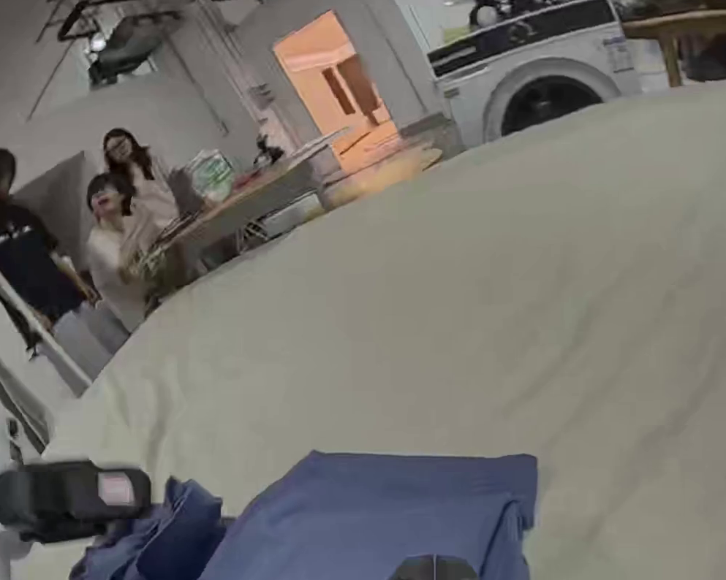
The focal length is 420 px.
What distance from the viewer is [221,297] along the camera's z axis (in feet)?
3.152

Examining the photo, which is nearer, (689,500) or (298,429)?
(689,500)

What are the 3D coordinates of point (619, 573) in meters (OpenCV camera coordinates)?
(0.109, 0.119, 0.124)

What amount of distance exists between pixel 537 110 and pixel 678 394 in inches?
48.20

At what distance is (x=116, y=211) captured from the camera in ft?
5.789

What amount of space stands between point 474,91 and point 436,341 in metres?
1.095

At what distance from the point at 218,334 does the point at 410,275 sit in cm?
40.0

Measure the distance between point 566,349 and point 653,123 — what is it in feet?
1.924

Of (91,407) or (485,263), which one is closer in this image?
(485,263)

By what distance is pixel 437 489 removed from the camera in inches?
7.81

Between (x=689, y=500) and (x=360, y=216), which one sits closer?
(x=689, y=500)

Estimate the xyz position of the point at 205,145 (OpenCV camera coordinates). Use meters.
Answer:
(-2.323, -2.164, 5.732)

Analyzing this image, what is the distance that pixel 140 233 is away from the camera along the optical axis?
5.821ft

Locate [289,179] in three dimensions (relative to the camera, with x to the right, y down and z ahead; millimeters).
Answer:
(-243, -362, 1332)

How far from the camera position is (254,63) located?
5898 mm

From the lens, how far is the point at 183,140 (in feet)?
17.973

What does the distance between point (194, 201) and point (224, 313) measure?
1066mm

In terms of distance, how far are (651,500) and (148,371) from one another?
89.8cm

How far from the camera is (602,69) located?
1.005 meters

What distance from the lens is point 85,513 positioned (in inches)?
7.95

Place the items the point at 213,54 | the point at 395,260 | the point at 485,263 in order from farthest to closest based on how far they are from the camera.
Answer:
1. the point at 213,54
2. the point at 395,260
3. the point at 485,263

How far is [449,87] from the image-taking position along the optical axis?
46.98 inches

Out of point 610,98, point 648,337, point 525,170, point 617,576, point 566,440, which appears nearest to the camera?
point 617,576
